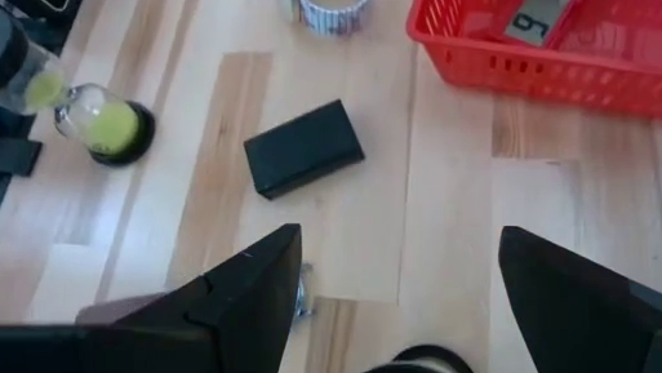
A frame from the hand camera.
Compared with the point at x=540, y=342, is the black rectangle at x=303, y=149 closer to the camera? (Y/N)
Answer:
N
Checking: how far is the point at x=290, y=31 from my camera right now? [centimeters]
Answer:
27.9 cm
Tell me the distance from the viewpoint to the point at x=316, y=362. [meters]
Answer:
0.210 m
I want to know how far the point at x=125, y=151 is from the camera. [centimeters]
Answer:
27.5 cm
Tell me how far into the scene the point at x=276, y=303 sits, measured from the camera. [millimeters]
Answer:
87 mm
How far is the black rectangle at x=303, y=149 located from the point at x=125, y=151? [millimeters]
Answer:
123 mm
